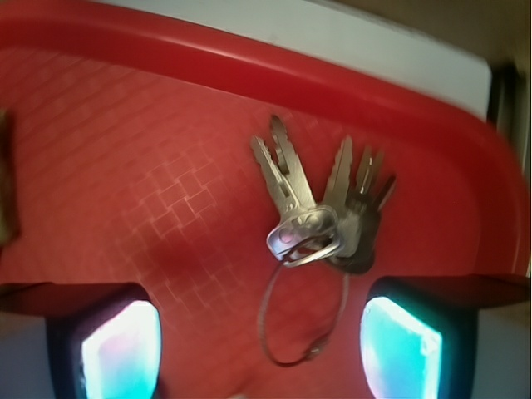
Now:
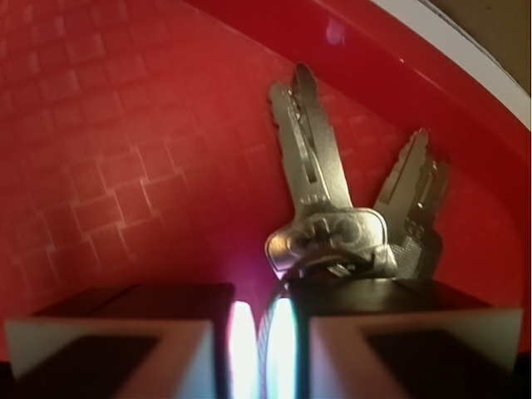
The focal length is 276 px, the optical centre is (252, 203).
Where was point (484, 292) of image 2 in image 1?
[449, 230]
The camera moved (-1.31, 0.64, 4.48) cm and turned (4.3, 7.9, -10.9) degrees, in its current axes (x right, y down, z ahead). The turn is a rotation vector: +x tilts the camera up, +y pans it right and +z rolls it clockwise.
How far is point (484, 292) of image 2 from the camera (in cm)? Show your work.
Match in image 1: (449, 230)
Lens distortion: too large to triangulate
Depth by eye ≈ 9.4 cm
